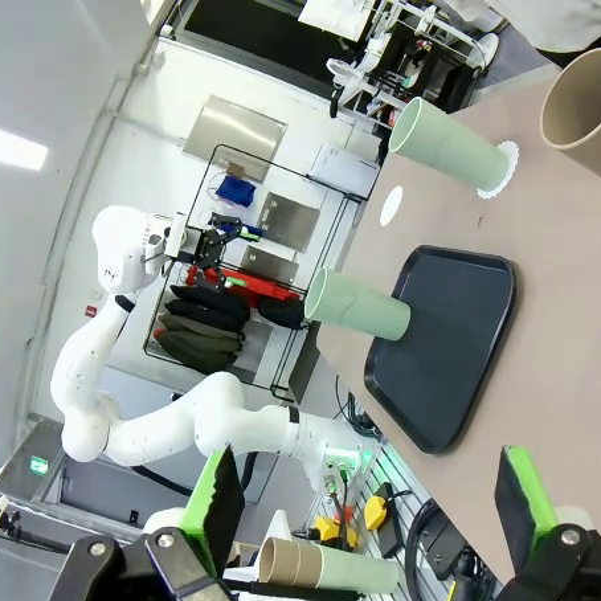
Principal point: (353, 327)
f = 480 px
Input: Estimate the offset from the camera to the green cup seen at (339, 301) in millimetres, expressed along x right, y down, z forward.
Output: -21, -48, 722
